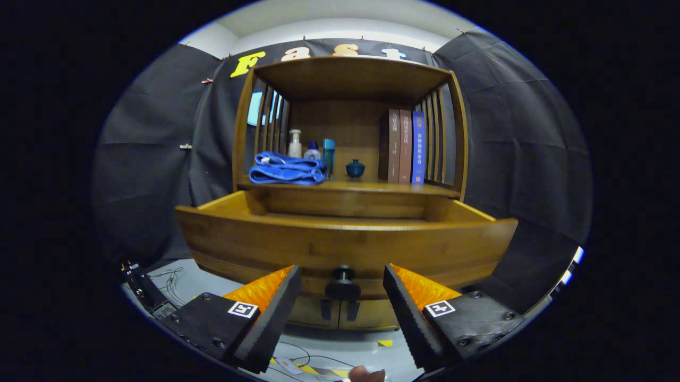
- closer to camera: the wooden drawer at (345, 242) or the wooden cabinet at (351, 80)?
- The wooden drawer
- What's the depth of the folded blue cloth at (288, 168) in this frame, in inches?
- 15.2 inches
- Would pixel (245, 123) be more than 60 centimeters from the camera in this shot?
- No
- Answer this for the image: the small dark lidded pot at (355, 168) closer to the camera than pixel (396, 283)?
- No
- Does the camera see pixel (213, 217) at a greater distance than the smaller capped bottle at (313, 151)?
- No
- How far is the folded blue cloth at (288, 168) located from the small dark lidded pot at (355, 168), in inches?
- 10.1 inches
